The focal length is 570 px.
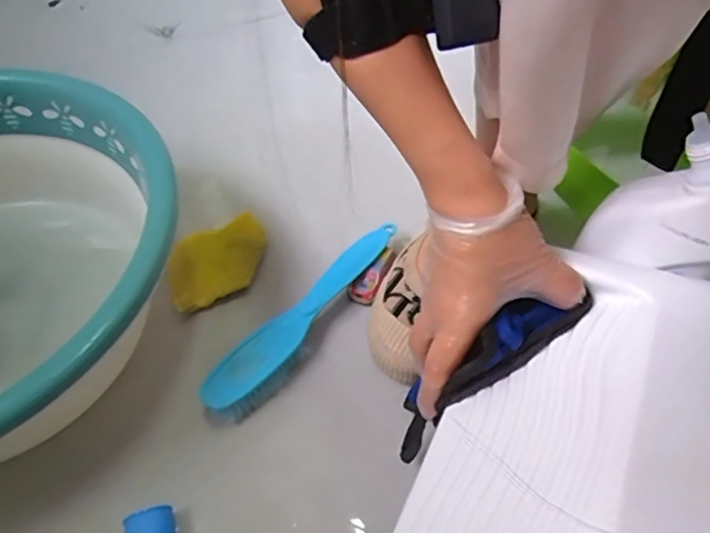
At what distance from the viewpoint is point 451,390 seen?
0.351 m

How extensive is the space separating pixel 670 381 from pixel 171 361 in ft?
1.232

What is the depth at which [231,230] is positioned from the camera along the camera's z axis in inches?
21.76

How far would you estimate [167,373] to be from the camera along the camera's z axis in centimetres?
48.2

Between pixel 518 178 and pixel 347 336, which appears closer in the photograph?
pixel 518 178

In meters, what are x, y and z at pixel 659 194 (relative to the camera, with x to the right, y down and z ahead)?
(0.186, -0.044, 0.346)

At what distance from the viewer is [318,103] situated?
0.768 meters

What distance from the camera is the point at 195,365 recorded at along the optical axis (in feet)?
1.608

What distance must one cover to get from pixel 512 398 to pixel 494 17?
0.209 m

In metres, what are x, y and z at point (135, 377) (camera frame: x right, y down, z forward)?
(-0.183, 0.093, 0.472)

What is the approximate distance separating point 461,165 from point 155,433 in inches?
12.74

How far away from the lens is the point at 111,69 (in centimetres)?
72.6

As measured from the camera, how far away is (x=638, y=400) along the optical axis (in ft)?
0.954

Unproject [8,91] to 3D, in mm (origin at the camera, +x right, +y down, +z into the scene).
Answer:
(-312, -157, 511)

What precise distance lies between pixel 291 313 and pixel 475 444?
21.4 cm

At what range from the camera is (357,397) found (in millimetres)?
472

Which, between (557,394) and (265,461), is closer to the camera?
(557,394)

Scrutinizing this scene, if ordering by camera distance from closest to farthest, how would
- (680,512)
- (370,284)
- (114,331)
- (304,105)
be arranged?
(680,512), (114,331), (370,284), (304,105)

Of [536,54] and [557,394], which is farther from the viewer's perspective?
[557,394]

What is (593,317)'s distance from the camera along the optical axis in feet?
1.127

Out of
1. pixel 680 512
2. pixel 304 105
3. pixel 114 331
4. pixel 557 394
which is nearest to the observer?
pixel 680 512

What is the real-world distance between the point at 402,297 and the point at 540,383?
171 mm

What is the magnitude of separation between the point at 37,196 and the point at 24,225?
46mm
